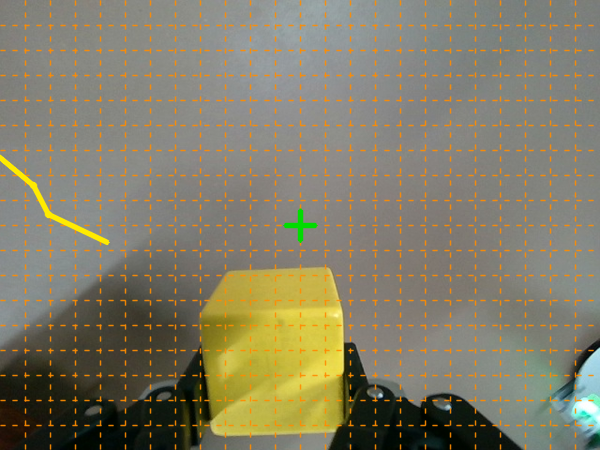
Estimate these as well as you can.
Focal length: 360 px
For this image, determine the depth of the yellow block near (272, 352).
4.8 inches

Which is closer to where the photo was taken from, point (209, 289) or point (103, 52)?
point (103, 52)

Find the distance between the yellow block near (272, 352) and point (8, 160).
15.3 inches

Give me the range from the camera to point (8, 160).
14.3 inches

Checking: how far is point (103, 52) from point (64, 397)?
15.8 inches

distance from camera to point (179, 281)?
16.8 inches

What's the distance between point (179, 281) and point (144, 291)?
1.6 inches

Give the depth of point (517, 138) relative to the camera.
17.7 inches

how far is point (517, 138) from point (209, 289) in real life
16.7 inches

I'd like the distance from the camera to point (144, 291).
16.6 inches

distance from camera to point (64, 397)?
17.3 inches

